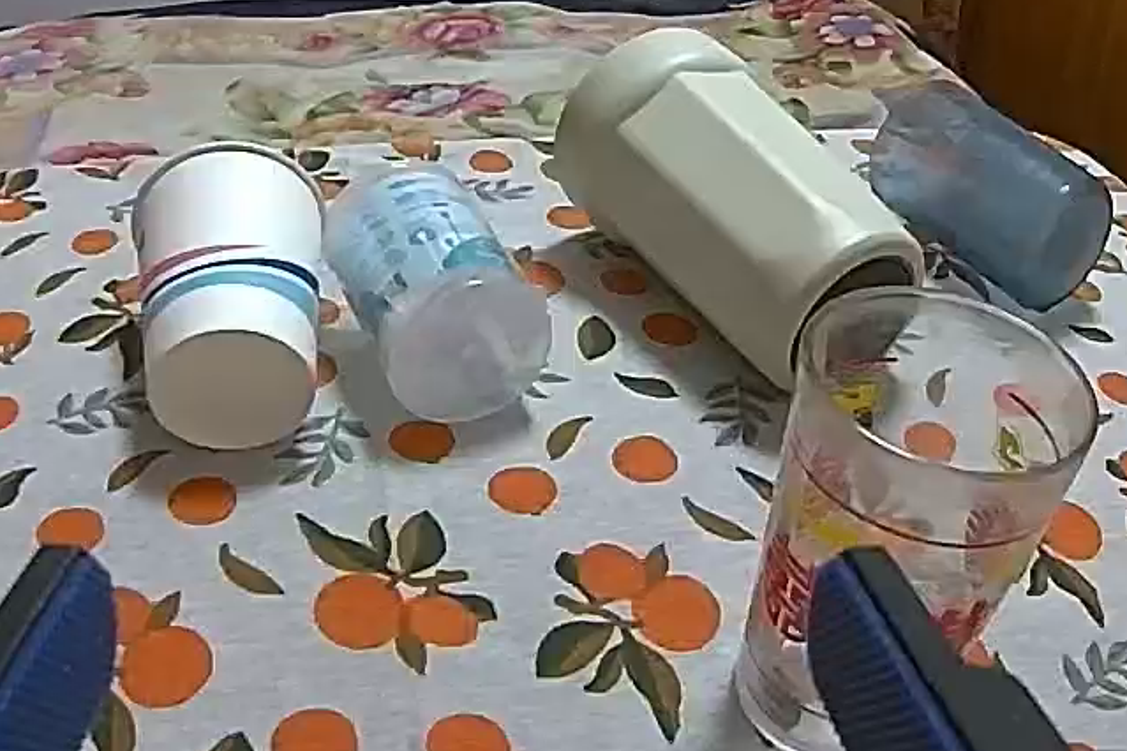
Is the white paper cup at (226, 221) less than 3.5 in wide?
yep
In which horizontal direction must the white paper cup be translated to be centred in the frame?
right
